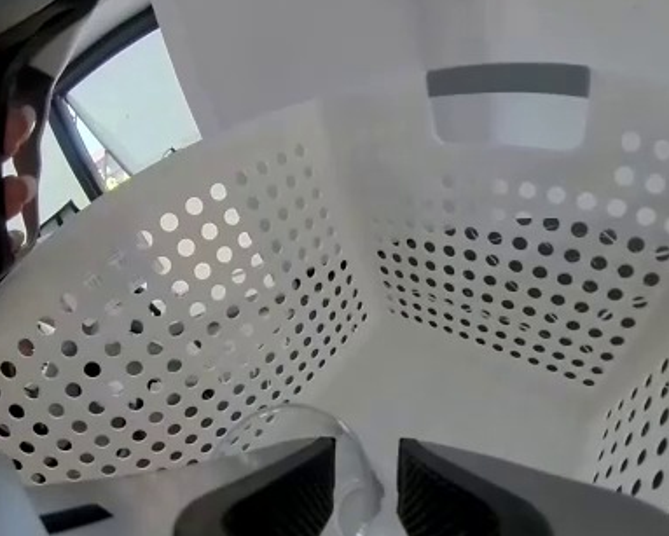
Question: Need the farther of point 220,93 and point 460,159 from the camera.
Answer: Point 220,93 sits farther back.

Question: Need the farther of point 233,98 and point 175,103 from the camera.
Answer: Point 175,103 sits farther back.

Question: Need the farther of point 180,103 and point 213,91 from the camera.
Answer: Point 180,103 sits farther back.

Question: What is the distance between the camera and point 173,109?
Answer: Its depth is about 137 centimeters.

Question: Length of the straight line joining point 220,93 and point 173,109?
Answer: 57 centimeters

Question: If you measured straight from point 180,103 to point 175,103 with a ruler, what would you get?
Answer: Approximately 3 centimeters.

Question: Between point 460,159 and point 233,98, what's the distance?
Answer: Roughly 127 centimeters.

